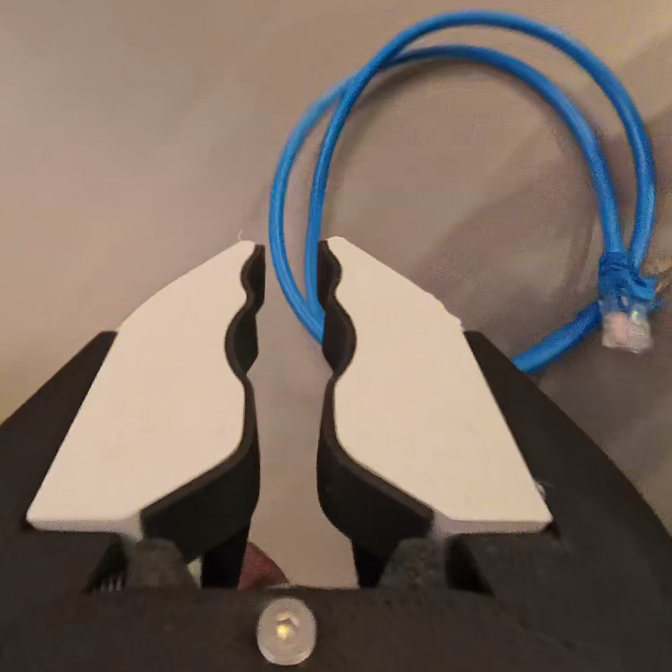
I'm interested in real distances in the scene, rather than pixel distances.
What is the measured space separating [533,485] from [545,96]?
7.60 inches

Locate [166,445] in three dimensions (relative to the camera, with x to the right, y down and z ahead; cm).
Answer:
(-2.5, 1.5, 7.2)

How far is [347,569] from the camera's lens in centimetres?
22.3

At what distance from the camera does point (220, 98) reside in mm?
227

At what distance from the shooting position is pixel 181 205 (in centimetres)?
22.9

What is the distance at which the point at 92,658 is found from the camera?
48 mm

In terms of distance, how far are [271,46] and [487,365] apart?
0.206 m

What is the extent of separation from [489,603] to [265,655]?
2.3 centimetres

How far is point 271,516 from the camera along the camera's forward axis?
22.6 cm

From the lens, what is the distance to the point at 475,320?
0.217 meters

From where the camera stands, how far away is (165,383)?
81mm

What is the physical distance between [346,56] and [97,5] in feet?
0.450

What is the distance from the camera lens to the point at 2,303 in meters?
0.239

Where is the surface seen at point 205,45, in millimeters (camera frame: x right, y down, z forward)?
(-66, -145, 228)

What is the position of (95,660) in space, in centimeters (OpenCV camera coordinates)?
(-2.3, 3.0, 4.8)

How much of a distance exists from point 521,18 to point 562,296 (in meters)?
0.119

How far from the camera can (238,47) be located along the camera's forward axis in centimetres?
22.6
